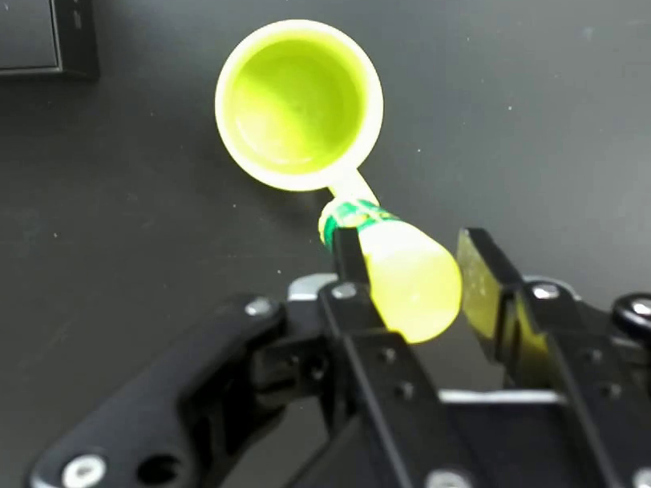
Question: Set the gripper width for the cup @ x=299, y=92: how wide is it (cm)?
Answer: 8.6 cm

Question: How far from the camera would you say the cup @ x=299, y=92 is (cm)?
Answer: 37.9 cm

